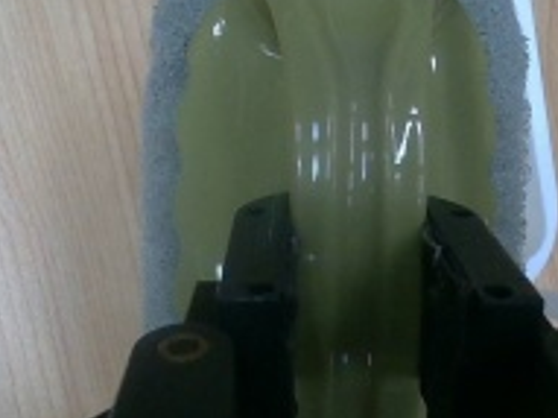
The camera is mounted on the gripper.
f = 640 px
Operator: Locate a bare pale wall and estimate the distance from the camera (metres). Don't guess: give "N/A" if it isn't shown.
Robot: N/A
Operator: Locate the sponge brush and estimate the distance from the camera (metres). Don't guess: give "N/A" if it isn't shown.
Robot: (334,179), 0.090 m
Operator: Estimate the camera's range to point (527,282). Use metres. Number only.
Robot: 0.078
